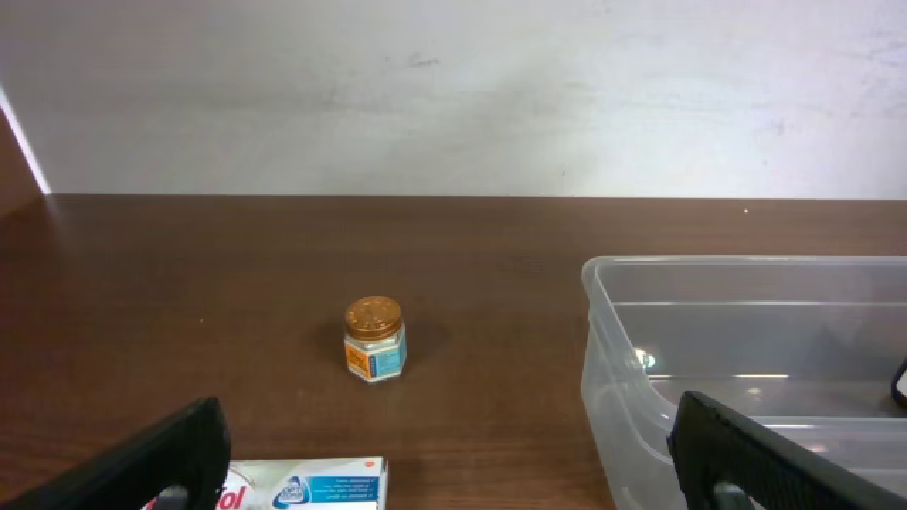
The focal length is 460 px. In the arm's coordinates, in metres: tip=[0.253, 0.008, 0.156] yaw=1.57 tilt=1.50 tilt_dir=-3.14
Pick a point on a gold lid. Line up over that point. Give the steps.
Gold lid: at (374, 337)
Spot straight below the gripper: below the picture
Error right in the picture ~ -0.054 m
Error up in the picture ~ 0.181 m
Picture right, in the arm's axes = (cos(yaw), sin(yaw)) = (cos(1.57), sin(1.57)) = (0.001, 1.000)
Picture up, in the arm's axes = (-sin(yaw), cos(yaw)) = (-1.000, 0.001)
Move = error right * picture right + error up * picture up = -0.054 * (0.001, 1.000) + 0.181 * (-1.000, 0.001) = (-0.181, -0.054) m
Goal = tip + move = (0.253, 0.008) + (-0.181, -0.054) = (0.072, -0.046) m
Distance to move = sqrt((-0.181)**2 + (-0.054)**2) = 0.189 m
Lined up already (within 0.02 m)? 0.189 >= 0.02, so no
